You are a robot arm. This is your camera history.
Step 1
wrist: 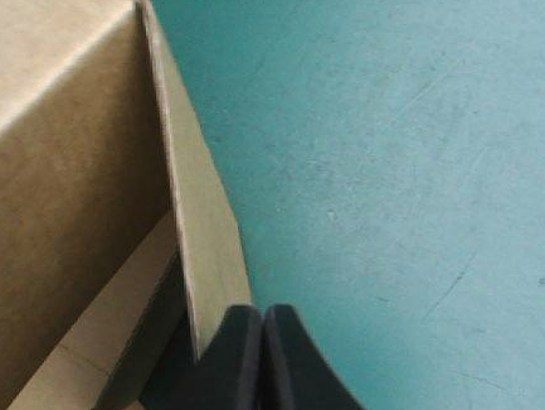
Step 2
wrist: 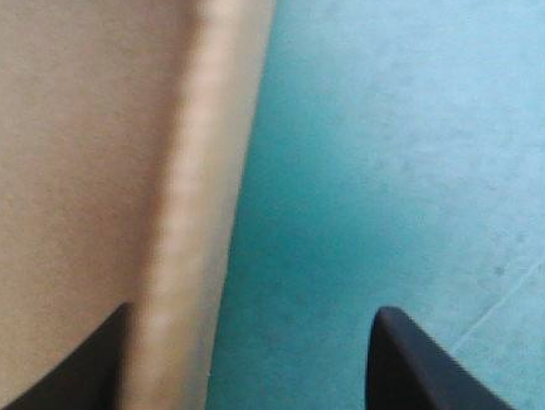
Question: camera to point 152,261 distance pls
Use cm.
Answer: 15.1 centimeters or so.

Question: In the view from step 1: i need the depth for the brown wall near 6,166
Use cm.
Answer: Its depth is about 14.5 centimeters.

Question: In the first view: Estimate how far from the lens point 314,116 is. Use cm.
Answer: Around 32.3 centimeters.

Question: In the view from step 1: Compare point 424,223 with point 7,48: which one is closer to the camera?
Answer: It's point 7,48.

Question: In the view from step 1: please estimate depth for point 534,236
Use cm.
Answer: 30.1 centimeters or so.

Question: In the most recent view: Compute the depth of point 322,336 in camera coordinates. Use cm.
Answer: Roughly 16.6 centimeters.

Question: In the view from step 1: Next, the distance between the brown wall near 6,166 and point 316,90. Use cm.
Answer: It comes to 20.6 centimeters.

